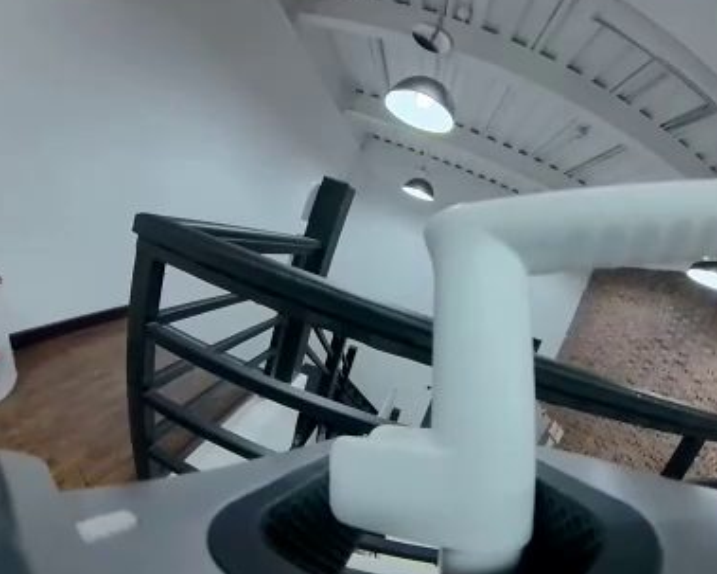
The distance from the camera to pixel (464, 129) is three hundred fifty-two centimetres.
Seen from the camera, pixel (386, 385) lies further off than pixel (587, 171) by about two hundred eighty-nine centimetres.
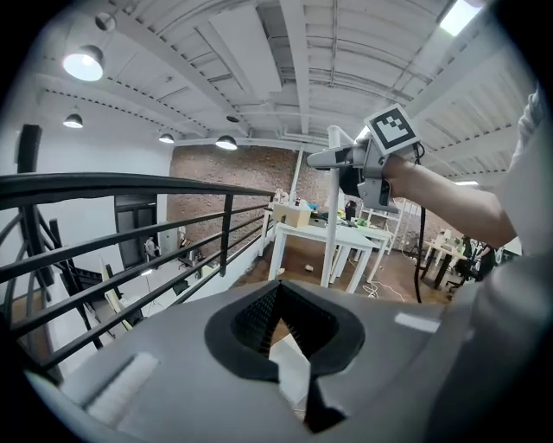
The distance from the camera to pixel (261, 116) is three hundred six centimetres.
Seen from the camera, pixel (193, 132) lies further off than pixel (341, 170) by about four hundred eighteen centimetres.
